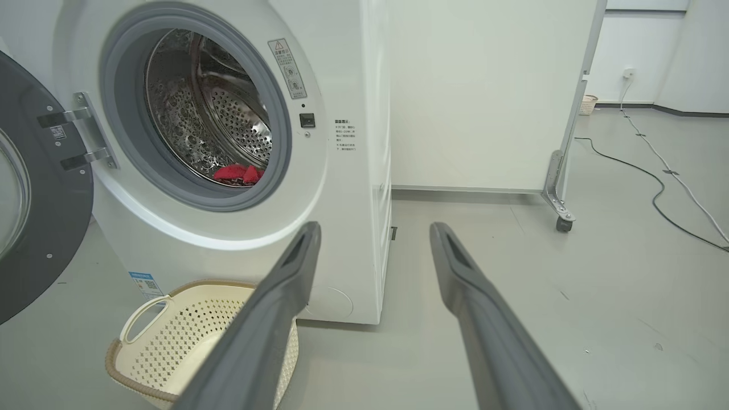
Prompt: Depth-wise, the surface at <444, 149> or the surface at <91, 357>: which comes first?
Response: the surface at <91, 357>

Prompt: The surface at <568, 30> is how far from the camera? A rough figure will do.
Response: approximately 74 centimetres

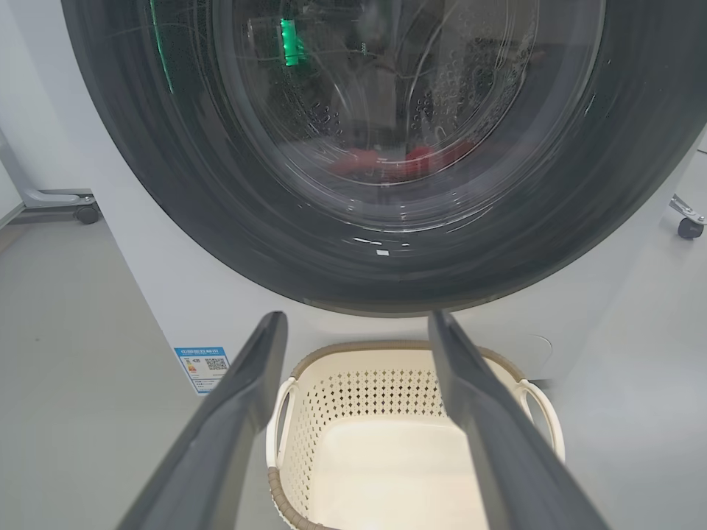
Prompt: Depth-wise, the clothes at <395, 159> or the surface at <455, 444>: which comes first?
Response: the clothes at <395, 159>

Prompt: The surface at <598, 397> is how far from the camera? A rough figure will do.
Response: approximately 59 centimetres

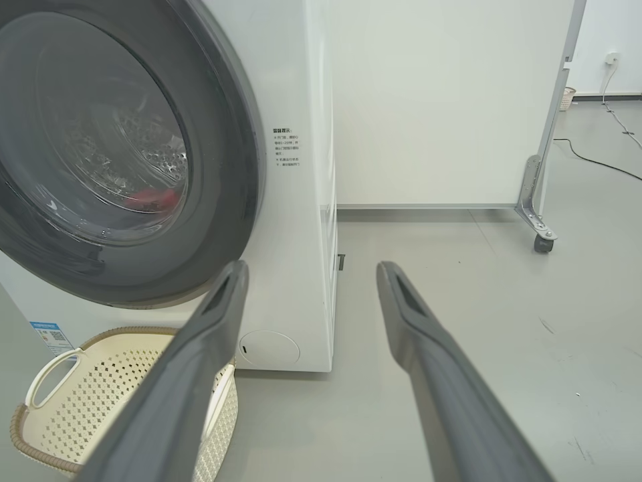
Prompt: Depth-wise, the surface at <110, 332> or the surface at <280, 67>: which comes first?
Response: the surface at <280, 67>

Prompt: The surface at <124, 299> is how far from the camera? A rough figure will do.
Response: approximately 45 centimetres

